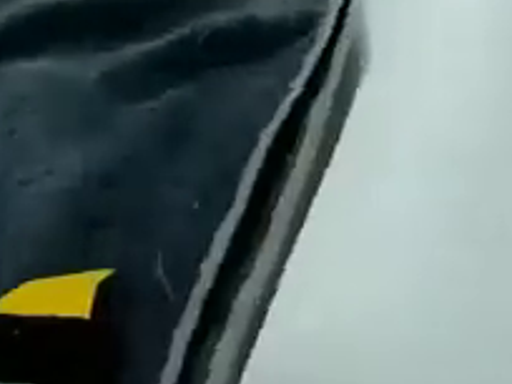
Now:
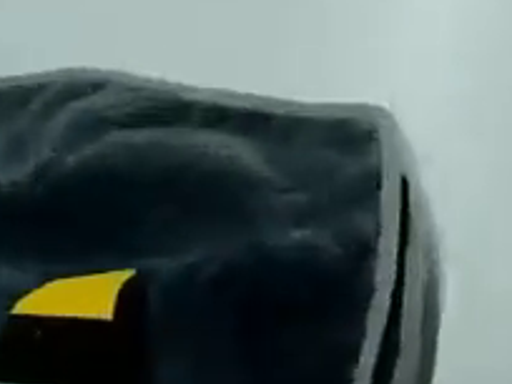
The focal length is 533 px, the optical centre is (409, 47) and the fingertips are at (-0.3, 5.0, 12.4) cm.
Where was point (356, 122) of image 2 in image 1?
out of view
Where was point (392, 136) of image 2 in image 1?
out of view
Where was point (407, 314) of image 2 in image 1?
[333, 67]
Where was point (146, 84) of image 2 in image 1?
out of view
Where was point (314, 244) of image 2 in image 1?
[277, 16]
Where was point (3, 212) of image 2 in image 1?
[56, 19]
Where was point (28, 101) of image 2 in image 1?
out of view
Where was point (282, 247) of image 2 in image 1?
[253, 16]
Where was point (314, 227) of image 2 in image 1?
[280, 9]
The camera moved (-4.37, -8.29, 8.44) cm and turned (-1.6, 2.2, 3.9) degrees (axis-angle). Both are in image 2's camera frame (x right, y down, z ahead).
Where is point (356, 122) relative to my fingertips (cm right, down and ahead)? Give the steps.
Match in image 1: out of view, so can't triangulate
Depth ≈ 22.2 cm
Right of the camera = (x - centre x) * depth / focal length = (356 - 409) * 22.2 / 533 = -2.2 cm
Down from the camera = (y - centre y) * depth / focal length = (122 - 47) * 22.2 / 533 = 3.1 cm
Offset = (right, down, depth) - fingertips = (-2.2, 3.1, 22.2) - (-0.3, 5.0, 12.4) = (-1.9, -1.9, 9.8) cm
If I closed now, would that point be between the fingertips? no
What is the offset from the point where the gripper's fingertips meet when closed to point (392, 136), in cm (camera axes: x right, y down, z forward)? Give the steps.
Match in image 1: out of view, so can't triangulate
Depth ≈ 21.6 cm
Right of the camera = (x - centre x) * depth / focal length = (392 - 409) * 21.6 / 533 = -0.7 cm
Down from the camera = (y - centre y) * depth / focal length = (136 - 47) * 21.6 / 533 = 3.6 cm
Offset = (right, down, depth) - fingertips = (-0.7, 3.6, 21.6) - (-0.3, 5.0, 12.4) = (-0.4, -1.4, 9.2) cm
If I closed now, would that point be between the fingertips? no
